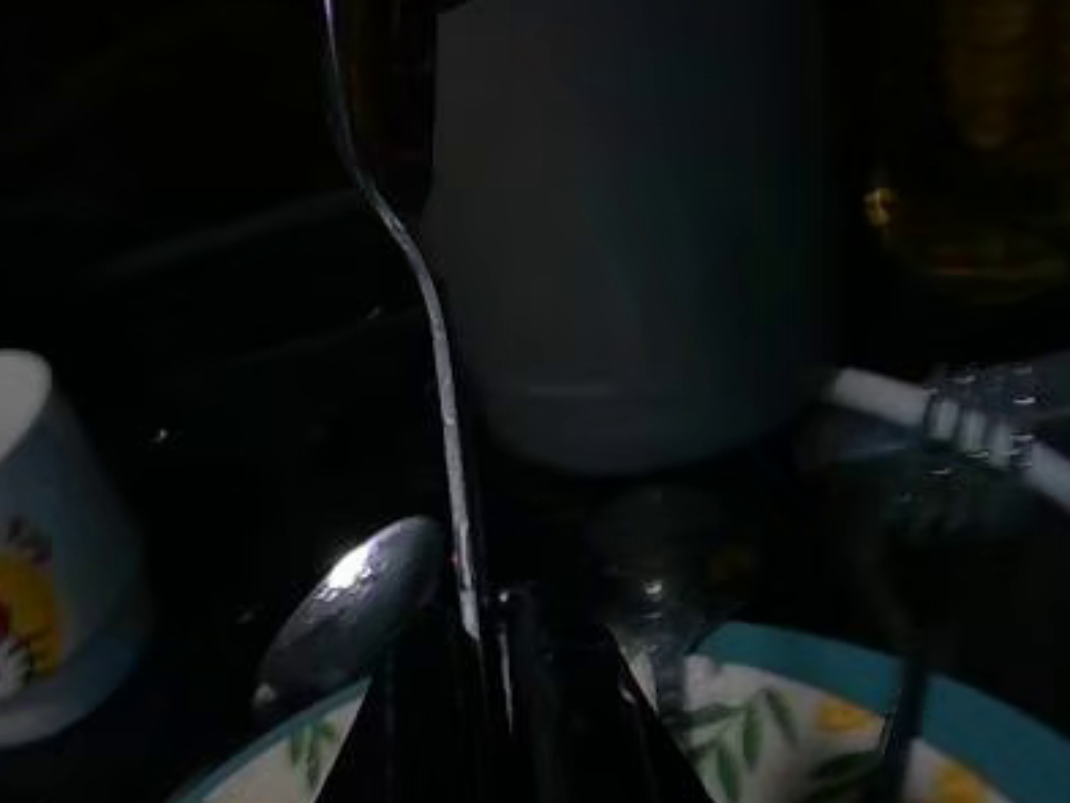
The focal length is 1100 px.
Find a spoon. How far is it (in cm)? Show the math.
Position in the image: (379, 586)
Opposite edges: (260, 720), (434, 522)
Apparent size = sqrt((434 - 260)^2 + (720 - 522)^2) = 264 px
Physical size ≈ 6.9 cm
Distance = focal length * physical size / apparent size = 1100 * 6.9 / 264 = 28.8 cm
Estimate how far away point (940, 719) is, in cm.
19.3
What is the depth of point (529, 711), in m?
0.084
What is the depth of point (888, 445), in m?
0.309
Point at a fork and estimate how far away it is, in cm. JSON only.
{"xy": [954, 518], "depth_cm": 29.6}
